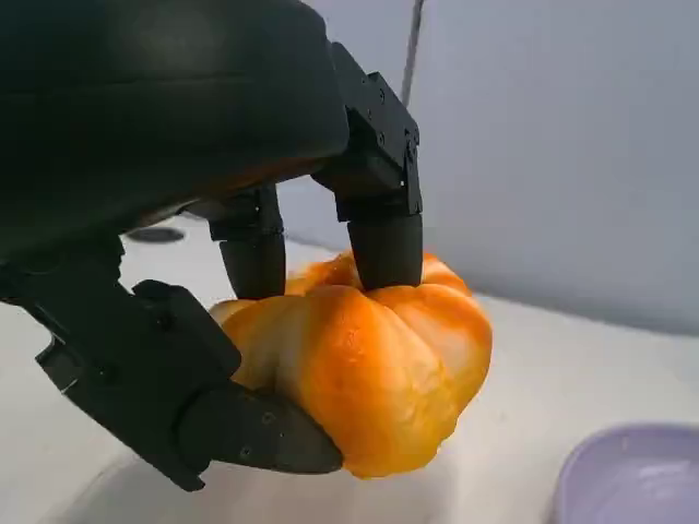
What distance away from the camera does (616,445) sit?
21.2 centimetres

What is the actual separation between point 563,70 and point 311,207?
30.1 cm

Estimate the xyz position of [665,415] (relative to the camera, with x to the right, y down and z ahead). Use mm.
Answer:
(211, 104, 289)

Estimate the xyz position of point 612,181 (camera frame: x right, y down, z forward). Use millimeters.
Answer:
(241, -77, 400)

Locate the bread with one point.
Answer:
(366,377)

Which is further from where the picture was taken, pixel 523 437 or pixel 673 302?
pixel 673 302

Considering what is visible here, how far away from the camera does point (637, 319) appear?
43.5 centimetres

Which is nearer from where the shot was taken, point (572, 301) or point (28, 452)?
point (28, 452)

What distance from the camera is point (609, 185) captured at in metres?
0.401

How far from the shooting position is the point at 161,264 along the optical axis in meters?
0.427

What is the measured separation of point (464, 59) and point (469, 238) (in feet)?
0.579

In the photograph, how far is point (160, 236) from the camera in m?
0.510

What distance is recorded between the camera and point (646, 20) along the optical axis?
1.152 feet

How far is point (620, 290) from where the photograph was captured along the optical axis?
1.414ft

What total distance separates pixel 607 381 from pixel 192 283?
0.353 m

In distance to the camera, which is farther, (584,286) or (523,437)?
(584,286)

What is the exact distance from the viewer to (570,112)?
390 mm

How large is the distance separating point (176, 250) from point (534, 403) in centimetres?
38.3
